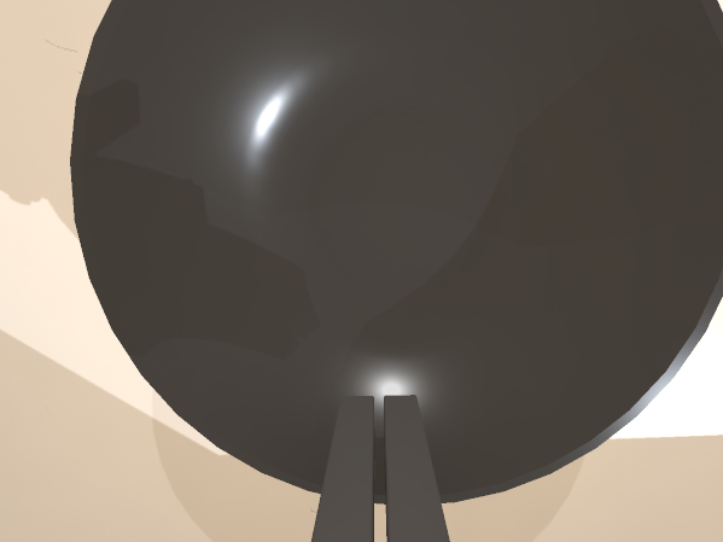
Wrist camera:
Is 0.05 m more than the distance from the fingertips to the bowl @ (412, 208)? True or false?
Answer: false
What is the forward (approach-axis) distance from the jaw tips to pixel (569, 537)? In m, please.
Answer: 0.035 m
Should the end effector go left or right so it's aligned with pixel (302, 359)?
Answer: left
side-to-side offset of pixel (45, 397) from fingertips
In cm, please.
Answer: 13.2 cm left
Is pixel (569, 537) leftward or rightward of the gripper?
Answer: right
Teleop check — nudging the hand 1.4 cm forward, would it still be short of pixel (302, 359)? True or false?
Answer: true
